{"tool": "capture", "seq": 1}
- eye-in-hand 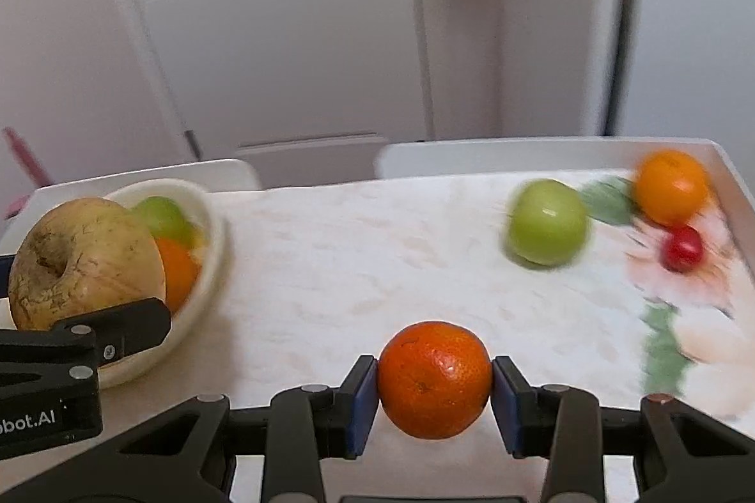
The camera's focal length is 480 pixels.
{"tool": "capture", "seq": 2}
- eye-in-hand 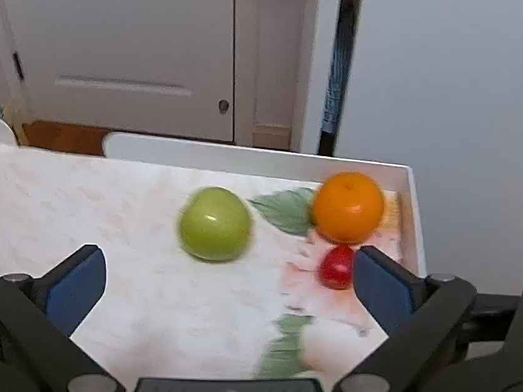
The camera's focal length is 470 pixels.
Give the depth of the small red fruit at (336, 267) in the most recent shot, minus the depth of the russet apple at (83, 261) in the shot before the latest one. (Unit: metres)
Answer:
0.181
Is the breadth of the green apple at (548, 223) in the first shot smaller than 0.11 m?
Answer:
yes
